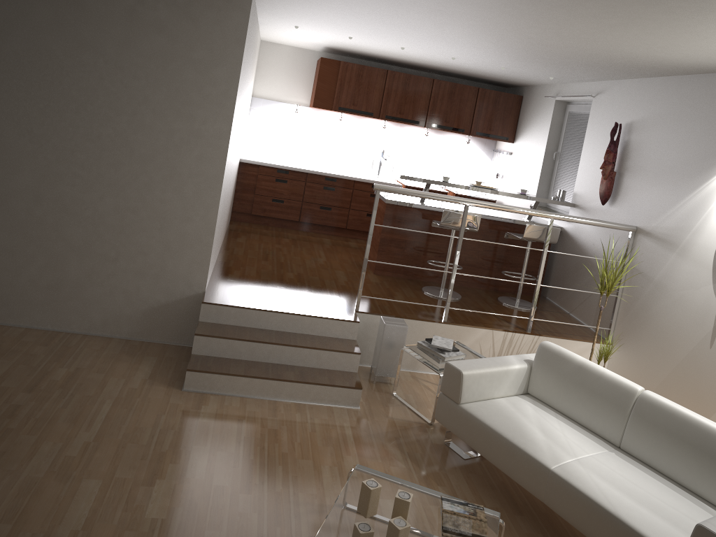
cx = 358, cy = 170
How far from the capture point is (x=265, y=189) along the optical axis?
25.4 feet

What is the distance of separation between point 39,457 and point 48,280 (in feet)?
5.79

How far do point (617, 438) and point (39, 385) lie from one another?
3.50 meters

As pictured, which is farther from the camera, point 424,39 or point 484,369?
point 424,39

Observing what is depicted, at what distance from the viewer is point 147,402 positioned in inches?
152

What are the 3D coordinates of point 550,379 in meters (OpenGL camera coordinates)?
(1.24, -1.34, -3.94)

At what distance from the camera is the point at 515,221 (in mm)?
6437

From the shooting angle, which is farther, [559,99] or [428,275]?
[559,99]

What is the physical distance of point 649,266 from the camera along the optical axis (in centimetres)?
502

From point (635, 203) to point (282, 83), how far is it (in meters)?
4.75

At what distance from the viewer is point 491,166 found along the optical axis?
8.65 m

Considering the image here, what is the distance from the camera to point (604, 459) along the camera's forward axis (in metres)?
3.33

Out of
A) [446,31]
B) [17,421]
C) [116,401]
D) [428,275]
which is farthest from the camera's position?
[428,275]

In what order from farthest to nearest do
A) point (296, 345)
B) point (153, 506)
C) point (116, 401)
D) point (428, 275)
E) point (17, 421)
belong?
point (428, 275)
point (296, 345)
point (116, 401)
point (17, 421)
point (153, 506)

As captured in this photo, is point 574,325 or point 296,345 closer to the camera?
point 296,345

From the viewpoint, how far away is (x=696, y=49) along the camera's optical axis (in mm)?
3939

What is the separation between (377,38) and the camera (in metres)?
6.05

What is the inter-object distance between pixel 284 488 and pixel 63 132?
9.66 feet

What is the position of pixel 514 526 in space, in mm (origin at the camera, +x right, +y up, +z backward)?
(832, -1893, -3259)

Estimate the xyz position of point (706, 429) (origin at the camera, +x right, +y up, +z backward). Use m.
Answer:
(1.82, -1.35, -3.19)

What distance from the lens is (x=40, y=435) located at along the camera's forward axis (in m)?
3.31

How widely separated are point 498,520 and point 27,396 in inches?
109

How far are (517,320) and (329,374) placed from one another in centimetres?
201
